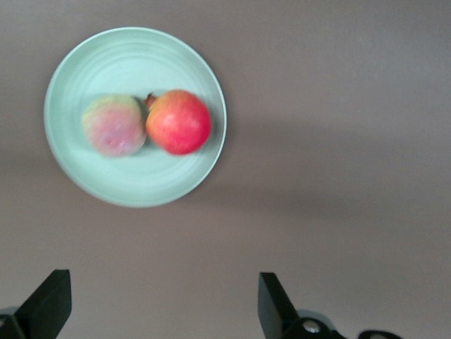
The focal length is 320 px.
### Give the along-axis distance from the fingertip plane to the green plate located at column 137, row 61. Reply in plain English.
25.3 centimeters from the fingertips.

### Across and up/down, how far is the green plate located at column 137, row 61 from where the TCP is pointing? Reply in plain English.
Needs 5.1 centimeters to the left and 15.6 centimeters up to point at the green plate located at column 137, row 61.

